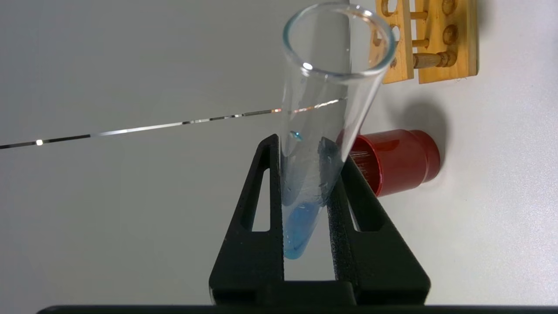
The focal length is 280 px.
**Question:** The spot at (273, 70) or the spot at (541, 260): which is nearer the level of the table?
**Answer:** the spot at (541, 260)

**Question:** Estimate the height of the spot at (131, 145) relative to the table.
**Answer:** 36.6 cm

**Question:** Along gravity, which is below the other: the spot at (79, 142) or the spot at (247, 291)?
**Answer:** the spot at (247, 291)

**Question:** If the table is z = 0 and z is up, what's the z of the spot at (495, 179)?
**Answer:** 0.0 cm

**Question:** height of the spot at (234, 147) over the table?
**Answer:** 22.1 cm

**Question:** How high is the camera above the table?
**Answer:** 27.7 cm

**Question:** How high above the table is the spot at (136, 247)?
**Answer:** 39.3 cm

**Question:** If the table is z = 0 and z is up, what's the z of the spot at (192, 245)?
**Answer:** 31.2 cm

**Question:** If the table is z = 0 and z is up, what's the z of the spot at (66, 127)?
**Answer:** 44.1 cm

